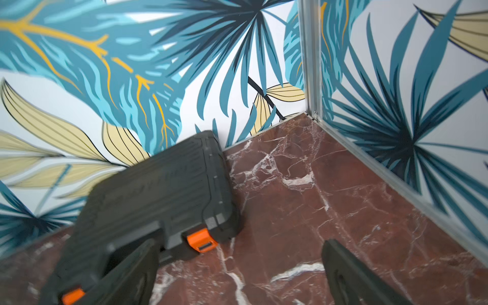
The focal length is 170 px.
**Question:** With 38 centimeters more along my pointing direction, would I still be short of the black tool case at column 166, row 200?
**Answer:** no

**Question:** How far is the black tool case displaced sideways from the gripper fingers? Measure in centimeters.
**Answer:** left by 14.8 centimeters

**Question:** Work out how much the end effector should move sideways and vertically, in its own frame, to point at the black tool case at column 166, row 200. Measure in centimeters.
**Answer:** left by 14.8 centimeters, down by 14.9 centimeters

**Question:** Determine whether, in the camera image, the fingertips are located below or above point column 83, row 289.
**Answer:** above

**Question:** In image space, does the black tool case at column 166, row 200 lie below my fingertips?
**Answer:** no

